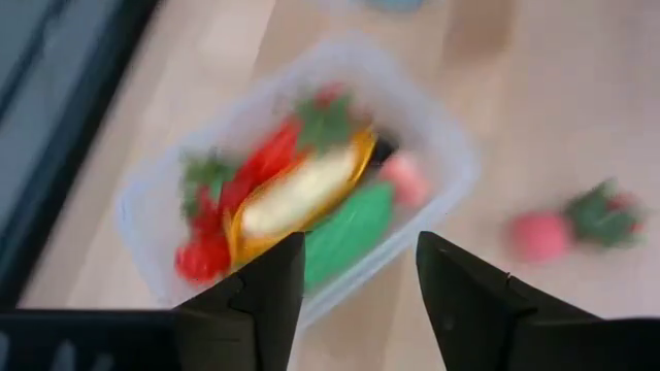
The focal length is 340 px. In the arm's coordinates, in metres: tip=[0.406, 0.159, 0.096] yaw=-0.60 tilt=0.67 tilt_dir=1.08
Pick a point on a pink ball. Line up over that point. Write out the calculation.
Pink ball: pixel (539, 231)
Spot straight below the gripper: (364, 266)
Error right in the image ≈ 0.098 m
Error up in the image ≈ 0.018 m
Image right, in the arm's axes = (cos(yaw), sin(yaw)) = (cos(-0.60), sin(-0.60)) = (0.825, -0.565)
Image up, in the arm's axes = (-sin(yaw), cos(yaw)) = (0.565, 0.825)
Move = error right × image right + error up × image up = 0.098 × (0.825, -0.565) + 0.018 × (0.565, 0.825) = (0.091, -0.041) m
Target = tip + move = (0.406, 0.159) + (0.091, -0.041) = (0.497, 0.118) m
Length of the move = √(0.091² + (-0.041)²) = 0.100 m
Lined up to begin with (within 0.02 m)? 0.100 ≥ 0.02, so no
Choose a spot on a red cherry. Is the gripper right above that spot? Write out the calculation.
Red cherry: pixel (202, 259)
Spot straight below the gripper: (364, 266)
Error right in the image ≈ -0.084 m
Error up in the image ≈ 0.003 m
Image right, in the arm's axes = (cos(yaw), sin(yaw)) = (cos(-0.60), sin(-0.60)) = (0.825, -0.565)
Image up, in the arm's axes = (-sin(yaw), cos(yaw)) = (0.565, 0.825)
Move = error right × image right + error up × image up = -0.084 × (0.825, -0.565) + 0.003 × (0.565, 0.825) = (-0.068, 0.050) m
Target = tip + move = (0.406, 0.159) + (-0.068, 0.050) = (0.338, 0.209) m
Length of the move = √((-0.068)² + 0.050²) = 0.084 m
Lined up (within 0.02 m)? 0.084 ≥ 0.02, so no
